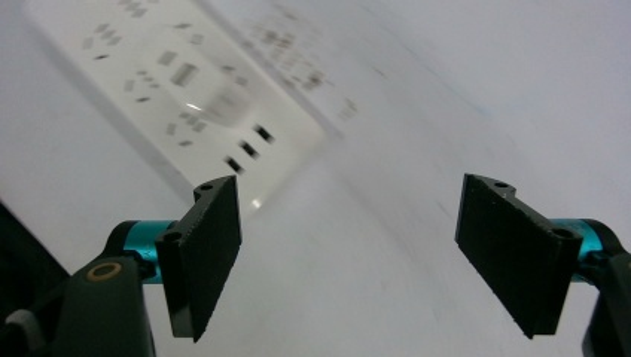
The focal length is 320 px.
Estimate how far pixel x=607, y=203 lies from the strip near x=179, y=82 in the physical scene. It comes to 292 mm.
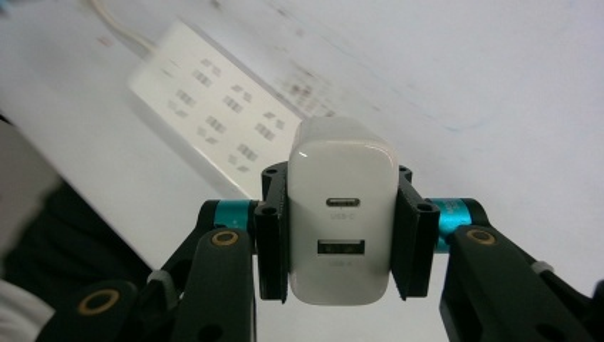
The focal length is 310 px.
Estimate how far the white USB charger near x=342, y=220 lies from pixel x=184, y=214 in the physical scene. It comes to 268 mm.
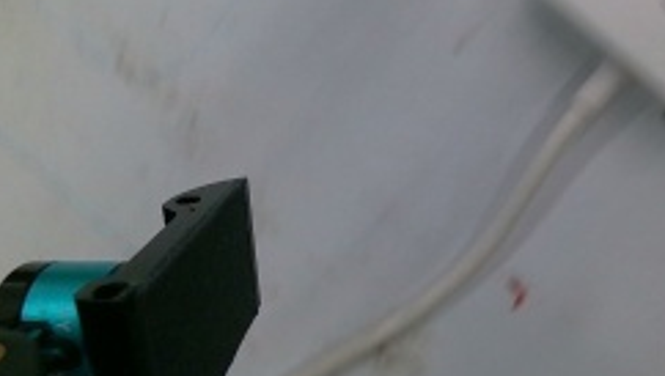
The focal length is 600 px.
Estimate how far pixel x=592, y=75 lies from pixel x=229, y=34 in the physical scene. It comes to 133 mm.
